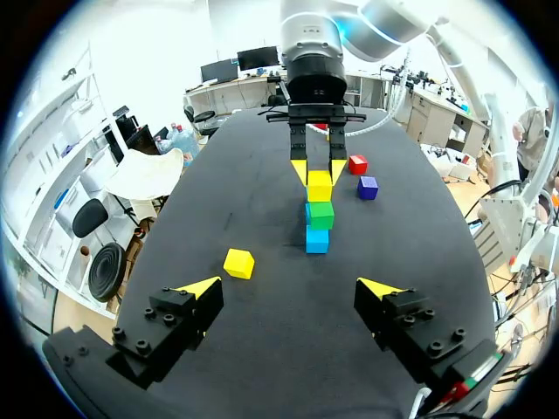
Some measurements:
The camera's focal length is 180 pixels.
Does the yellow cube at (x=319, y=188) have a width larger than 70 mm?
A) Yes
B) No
B) No
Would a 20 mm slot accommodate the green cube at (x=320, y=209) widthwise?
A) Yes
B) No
B) No
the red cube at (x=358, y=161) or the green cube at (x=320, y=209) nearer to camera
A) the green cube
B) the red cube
A) the green cube
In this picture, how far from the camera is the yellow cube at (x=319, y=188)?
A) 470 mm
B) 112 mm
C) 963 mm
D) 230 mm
D) 230 mm
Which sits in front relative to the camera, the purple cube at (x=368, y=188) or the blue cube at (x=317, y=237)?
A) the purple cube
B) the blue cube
B) the blue cube
